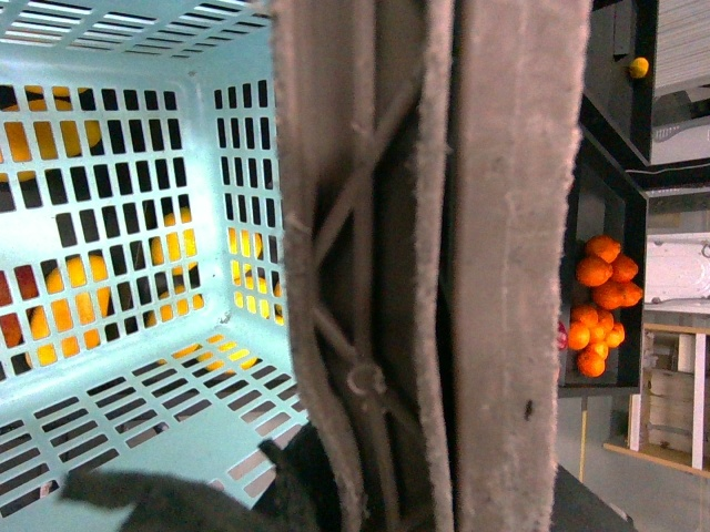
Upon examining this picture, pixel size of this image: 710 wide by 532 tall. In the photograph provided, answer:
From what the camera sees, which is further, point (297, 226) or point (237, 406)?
point (237, 406)

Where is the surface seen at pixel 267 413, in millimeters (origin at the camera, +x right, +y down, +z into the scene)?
(-54, 88, 276)

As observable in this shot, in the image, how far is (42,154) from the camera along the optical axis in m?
0.27

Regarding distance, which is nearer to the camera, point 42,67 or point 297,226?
point 297,226

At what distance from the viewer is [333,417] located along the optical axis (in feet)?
0.27

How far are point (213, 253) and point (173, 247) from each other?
30 mm

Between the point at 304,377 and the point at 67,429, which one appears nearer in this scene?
the point at 304,377

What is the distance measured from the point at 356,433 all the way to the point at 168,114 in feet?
0.95

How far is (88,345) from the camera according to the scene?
0.999 feet

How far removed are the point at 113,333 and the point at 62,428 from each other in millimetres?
71

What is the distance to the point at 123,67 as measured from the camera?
27.0cm

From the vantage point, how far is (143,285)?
12.82 inches

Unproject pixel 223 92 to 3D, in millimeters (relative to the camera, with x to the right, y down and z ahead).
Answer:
(-90, -123, 302)

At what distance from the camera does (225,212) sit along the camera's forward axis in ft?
1.11

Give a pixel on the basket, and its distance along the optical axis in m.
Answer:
[208, 188], 0.333 m

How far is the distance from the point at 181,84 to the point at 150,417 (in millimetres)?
228

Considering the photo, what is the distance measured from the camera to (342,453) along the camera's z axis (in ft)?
0.26

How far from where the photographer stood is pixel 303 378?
8.2cm
